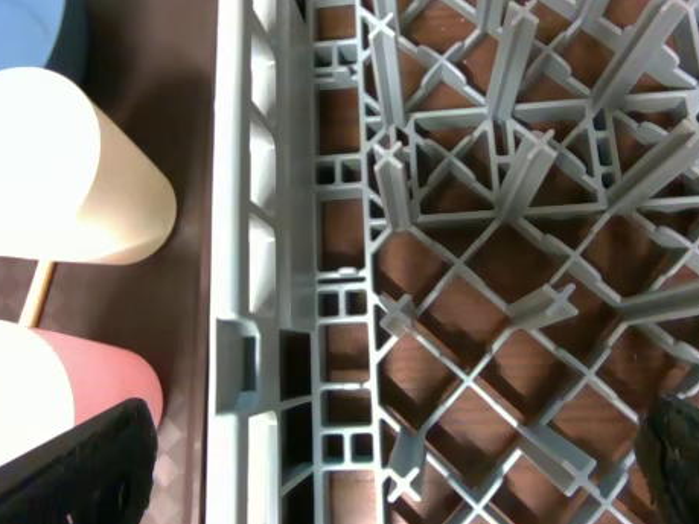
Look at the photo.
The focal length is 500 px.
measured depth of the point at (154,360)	266 mm
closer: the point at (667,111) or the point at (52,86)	the point at (52,86)
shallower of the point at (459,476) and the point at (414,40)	the point at (459,476)
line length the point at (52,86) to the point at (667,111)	283 mm
